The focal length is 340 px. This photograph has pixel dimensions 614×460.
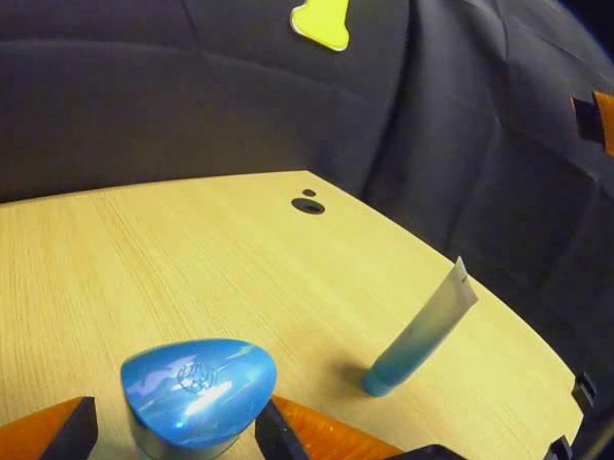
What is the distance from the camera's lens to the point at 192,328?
0.851 feet

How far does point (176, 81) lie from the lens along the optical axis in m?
0.35

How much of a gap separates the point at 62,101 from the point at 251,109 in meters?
0.27

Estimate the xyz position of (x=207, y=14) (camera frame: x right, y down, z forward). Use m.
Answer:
(-0.085, -0.300, 0.313)

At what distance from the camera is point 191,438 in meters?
0.07

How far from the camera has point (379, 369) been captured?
0.809ft

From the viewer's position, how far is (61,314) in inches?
8.44

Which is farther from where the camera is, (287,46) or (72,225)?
(287,46)

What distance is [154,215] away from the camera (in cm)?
38.9

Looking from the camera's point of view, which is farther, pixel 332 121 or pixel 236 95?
pixel 332 121

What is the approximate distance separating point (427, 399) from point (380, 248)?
269 millimetres

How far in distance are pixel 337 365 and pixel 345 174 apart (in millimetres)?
539

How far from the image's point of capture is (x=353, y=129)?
2.170 ft

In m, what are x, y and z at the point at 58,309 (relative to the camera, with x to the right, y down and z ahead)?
(-0.209, 0.079, 0.216)

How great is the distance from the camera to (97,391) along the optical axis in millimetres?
173

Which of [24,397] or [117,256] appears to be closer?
[24,397]

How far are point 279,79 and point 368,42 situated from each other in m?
0.24
